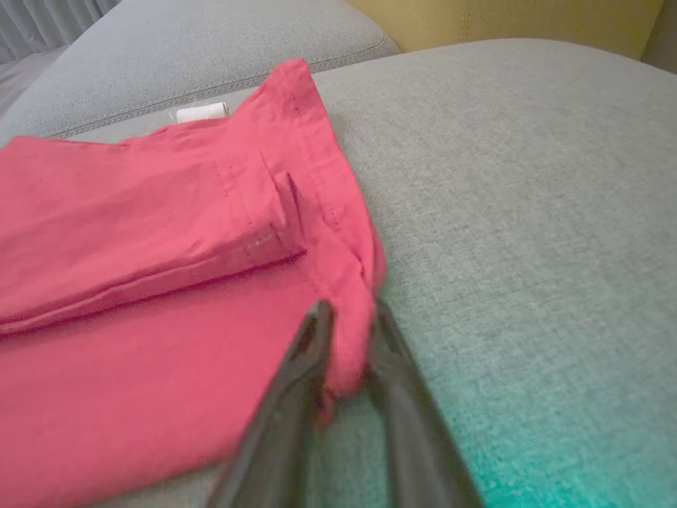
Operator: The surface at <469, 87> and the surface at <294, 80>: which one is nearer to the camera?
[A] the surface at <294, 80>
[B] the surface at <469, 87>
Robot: [A] the surface at <294, 80>
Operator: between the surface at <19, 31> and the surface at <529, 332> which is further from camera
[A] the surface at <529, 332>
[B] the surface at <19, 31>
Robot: [B] the surface at <19, 31>
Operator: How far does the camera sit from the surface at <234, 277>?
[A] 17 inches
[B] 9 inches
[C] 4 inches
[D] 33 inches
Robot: [C] 4 inches
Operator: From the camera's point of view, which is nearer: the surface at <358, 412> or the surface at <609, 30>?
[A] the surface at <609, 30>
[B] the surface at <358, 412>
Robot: [B] the surface at <358, 412>
